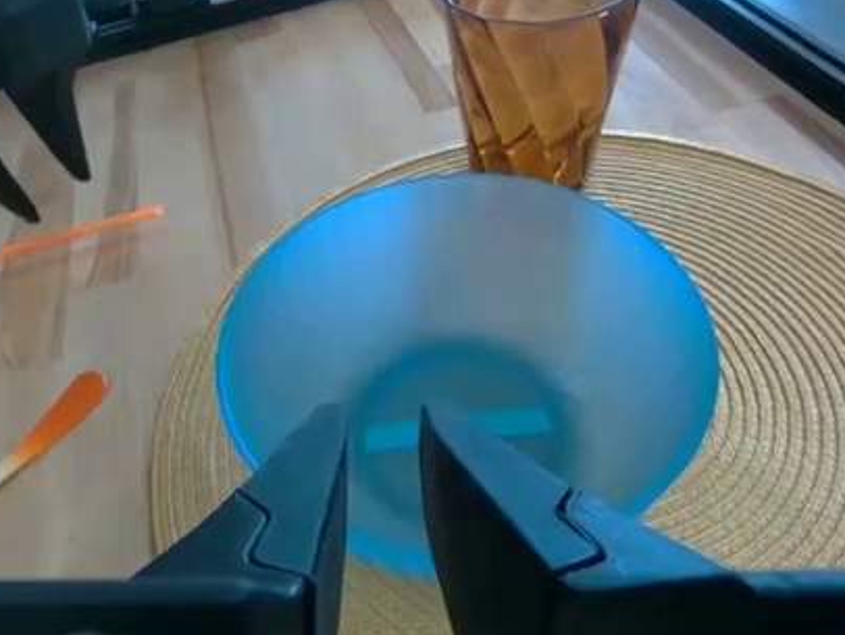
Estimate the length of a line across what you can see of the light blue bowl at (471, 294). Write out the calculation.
Real size ~ 16.8 cm
Opposite edges: (231, 436), (699, 291)
Size in pixels = sqrt((699 - 231)**2 + (436 - 291)**2) = 490 px
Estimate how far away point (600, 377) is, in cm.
27.8
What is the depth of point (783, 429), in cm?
26.6
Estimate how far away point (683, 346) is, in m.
0.232
